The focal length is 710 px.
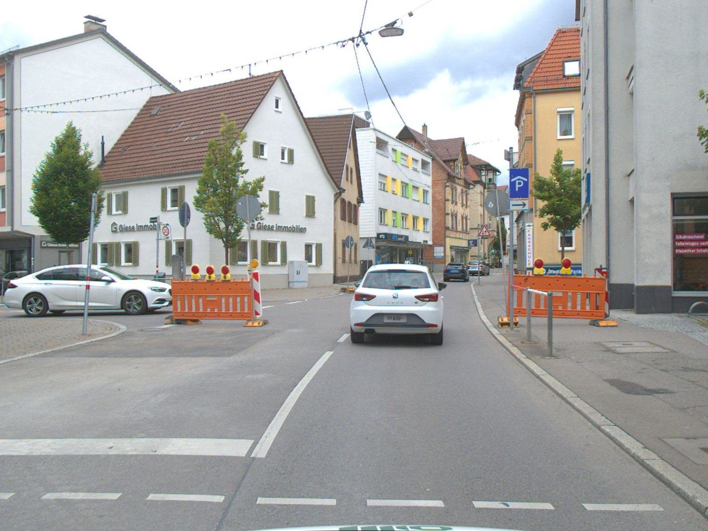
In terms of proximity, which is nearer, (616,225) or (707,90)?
(707,90)

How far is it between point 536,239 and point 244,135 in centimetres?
1959

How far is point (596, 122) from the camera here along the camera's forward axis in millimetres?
20958

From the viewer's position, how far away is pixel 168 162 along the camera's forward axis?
36334mm

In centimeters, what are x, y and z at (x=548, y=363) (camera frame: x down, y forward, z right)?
(137, 1041, 283)

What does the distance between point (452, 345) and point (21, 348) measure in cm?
772

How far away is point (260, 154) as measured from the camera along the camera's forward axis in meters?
36.1

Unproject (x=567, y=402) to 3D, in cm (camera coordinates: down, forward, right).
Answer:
(144, 789, 237)

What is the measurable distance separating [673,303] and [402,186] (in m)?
54.1

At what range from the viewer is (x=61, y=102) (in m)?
38.4

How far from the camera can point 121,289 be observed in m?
20.8

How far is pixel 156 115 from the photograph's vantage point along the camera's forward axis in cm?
4148

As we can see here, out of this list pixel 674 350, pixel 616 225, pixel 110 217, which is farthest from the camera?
pixel 110 217

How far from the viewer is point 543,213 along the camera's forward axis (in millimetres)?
34241

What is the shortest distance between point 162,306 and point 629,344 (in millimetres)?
13501

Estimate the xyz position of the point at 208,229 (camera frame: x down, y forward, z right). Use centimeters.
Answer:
(-161, 3361, -686)

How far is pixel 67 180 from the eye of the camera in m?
29.4

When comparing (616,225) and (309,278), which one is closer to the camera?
(616,225)

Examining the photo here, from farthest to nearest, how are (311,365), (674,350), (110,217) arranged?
(110,217), (674,350), (311,365)

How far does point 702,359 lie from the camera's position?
10.5 metres

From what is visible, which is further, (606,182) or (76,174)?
(76,174)

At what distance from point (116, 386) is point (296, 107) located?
3100 cm

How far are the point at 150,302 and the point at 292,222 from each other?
17.9 m
